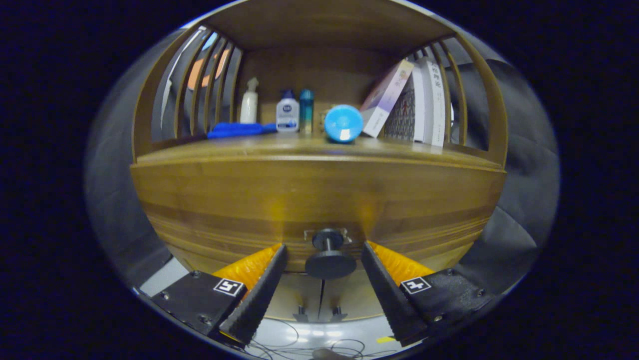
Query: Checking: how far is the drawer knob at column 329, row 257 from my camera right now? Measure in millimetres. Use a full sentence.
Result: Seen from the camera, the drawer knob at column 329, row 257 lies at a depth of 96 millimetres.
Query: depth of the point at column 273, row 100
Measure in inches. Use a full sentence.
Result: Seen from the camera, the point at column 273, row 100 lies at a depth of 15.5 inches.
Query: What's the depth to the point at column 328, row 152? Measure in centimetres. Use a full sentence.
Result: In camera coordinates, the point at column 328, row 152 has a depth of 10.7 centimetres.
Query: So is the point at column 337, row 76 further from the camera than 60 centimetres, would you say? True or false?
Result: false
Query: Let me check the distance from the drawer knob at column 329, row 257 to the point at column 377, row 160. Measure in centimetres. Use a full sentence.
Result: The vector from the drawer knob at column 329, row 257 to the point at column 377, row 160 has a length of 8.3 centimetres.
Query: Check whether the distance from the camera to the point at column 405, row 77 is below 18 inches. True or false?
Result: true
